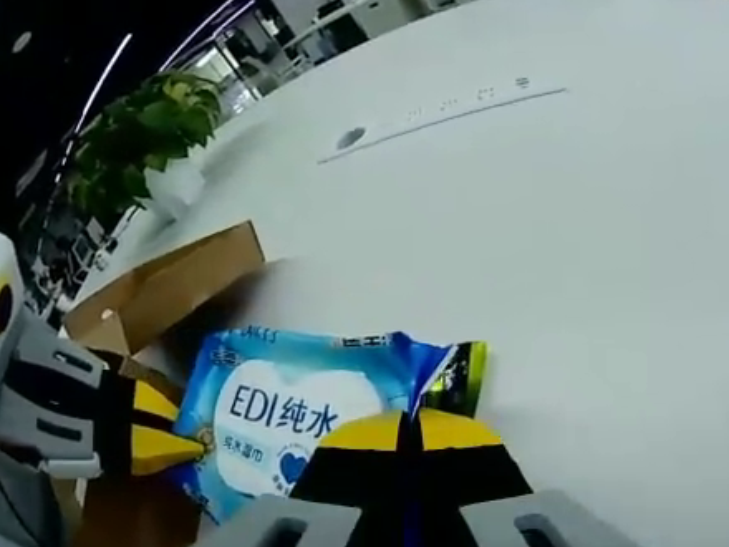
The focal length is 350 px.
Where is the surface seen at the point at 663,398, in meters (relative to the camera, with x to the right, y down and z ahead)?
(0.124, 0.056, 0.101)

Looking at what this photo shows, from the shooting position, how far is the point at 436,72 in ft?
1.346

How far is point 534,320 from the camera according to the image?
6.30 inches

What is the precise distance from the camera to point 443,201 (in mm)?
249

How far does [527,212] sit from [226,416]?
0.703ft

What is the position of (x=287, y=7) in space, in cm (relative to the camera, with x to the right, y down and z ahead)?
(-133.8, -401.8, 413.3)

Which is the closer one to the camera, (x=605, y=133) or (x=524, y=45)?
(x=605, y=133)

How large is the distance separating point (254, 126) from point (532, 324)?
0.807 metres

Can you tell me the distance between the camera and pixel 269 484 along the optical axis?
13.3 centimetres

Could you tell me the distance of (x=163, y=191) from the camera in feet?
2.000

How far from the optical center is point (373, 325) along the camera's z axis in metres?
0.216

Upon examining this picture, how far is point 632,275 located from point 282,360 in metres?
0.184

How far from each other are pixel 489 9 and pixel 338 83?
1.144ft

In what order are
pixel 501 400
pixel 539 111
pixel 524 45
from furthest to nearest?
pixel 524 45 > pixel 539 111 > pixel 501 400

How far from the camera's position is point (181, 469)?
160 mm

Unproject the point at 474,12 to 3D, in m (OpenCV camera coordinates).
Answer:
(0.208, -0.536, 0.543)

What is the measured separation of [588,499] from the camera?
0.098 metres

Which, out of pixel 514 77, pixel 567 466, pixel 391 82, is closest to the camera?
pixel 567 466

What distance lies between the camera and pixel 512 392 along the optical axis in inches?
5.74

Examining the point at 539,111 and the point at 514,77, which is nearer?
the point at 539,111

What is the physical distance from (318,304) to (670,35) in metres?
0.488

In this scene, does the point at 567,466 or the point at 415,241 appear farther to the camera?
the point at 415,241

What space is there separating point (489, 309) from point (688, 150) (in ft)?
0.601
